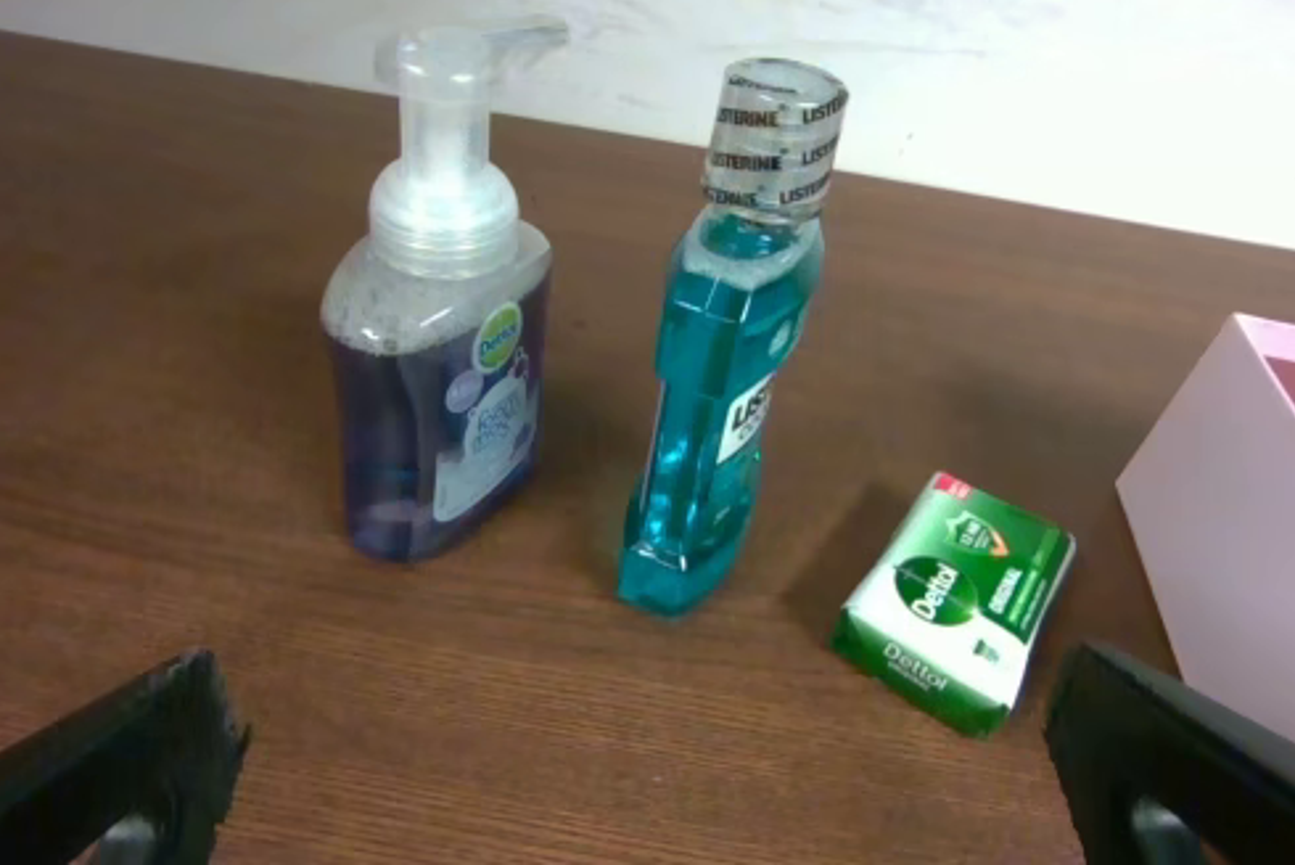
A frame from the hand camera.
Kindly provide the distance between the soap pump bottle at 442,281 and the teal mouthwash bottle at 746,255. 8.4 cm
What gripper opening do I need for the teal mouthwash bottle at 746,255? 3.6 cm
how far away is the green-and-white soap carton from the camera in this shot 27.3 cm
